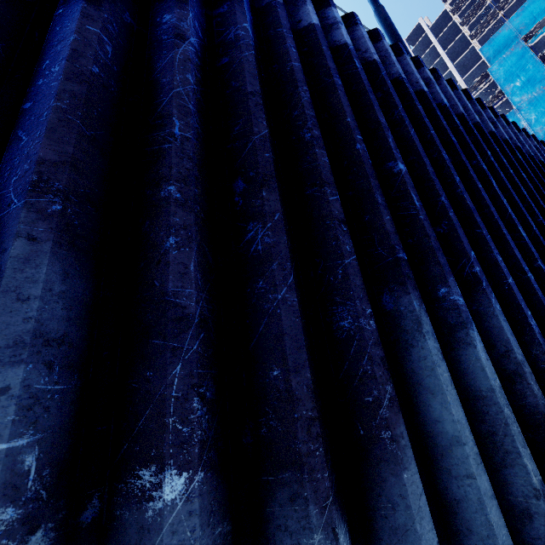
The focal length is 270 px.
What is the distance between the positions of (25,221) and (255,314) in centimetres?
95

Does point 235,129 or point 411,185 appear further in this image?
point 411,185

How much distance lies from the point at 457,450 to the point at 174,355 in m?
1.56

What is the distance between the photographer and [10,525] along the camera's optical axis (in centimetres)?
69

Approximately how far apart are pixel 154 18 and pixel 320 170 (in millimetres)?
1666

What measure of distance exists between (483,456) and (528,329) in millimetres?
1346

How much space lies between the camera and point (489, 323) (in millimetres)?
2191

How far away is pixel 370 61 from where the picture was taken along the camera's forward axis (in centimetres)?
360

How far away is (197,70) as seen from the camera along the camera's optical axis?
188 centimetres

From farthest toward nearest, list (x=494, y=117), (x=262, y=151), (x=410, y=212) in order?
1. (x=494, y=117)
2. (x=410, y=212)
3. (x=262, y=151)

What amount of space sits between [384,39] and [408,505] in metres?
5.63

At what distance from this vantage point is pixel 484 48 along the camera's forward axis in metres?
42.3

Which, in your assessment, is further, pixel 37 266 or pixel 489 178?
pixel 489 178

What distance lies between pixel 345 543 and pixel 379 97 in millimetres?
4059

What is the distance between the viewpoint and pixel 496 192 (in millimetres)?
3547

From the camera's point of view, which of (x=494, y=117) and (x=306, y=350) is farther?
(x=494, y=117)

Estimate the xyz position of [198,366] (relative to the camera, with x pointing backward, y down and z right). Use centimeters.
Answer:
(-104, 36, -28)

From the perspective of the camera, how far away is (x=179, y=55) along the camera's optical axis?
176 cm

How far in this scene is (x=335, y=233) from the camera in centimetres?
173

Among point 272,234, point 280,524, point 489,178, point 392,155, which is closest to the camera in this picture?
point 280,524

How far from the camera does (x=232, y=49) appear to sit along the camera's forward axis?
2.18 meters

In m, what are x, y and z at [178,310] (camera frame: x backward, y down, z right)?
(-1.08, 0.15, -0.37)

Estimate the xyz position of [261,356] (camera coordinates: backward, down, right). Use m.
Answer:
(-1.24, 0.38, -0.05)
